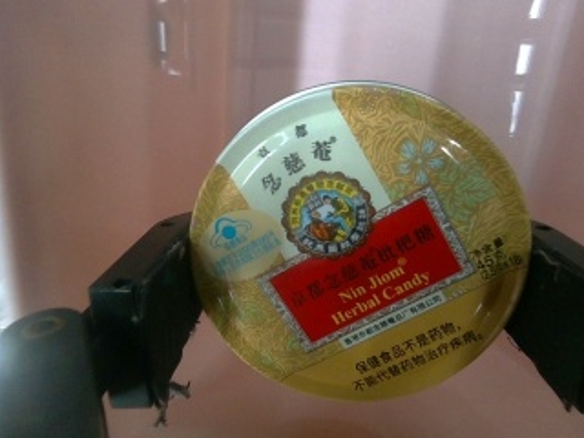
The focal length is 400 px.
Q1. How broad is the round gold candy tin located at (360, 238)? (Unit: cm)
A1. Approximately 6.7 cm.

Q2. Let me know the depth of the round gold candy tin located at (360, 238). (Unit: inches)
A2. That's 3.0 in.

